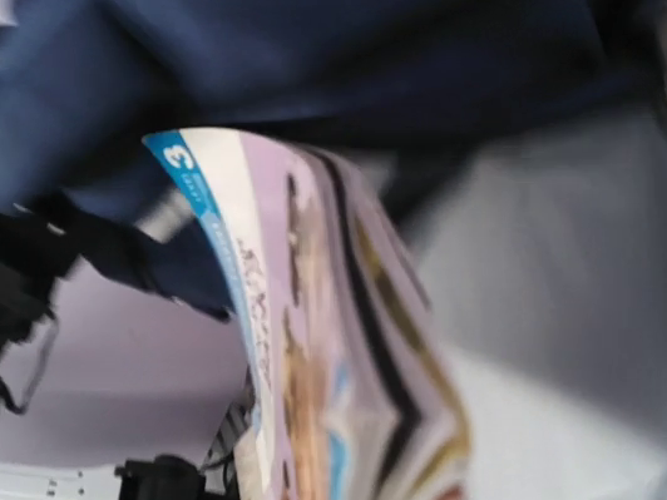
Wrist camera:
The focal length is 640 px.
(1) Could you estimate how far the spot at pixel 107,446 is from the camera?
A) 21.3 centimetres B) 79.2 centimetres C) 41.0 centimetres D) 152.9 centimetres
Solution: B
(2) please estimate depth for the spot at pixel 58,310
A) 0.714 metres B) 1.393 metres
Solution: A
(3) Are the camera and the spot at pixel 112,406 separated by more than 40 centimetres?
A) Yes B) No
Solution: A
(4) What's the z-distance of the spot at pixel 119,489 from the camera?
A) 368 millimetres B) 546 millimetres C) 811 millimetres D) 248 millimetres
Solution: B
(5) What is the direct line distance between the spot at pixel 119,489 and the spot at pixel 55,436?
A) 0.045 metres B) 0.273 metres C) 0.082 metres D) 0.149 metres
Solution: B
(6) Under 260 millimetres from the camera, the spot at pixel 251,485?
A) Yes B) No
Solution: B
